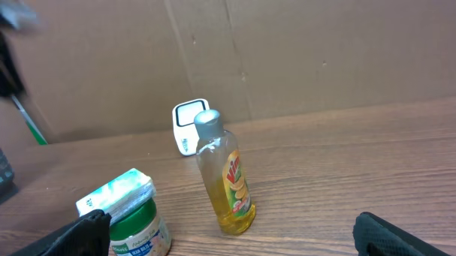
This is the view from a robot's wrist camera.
gripper tip distance to the pale green packet (cm):
22
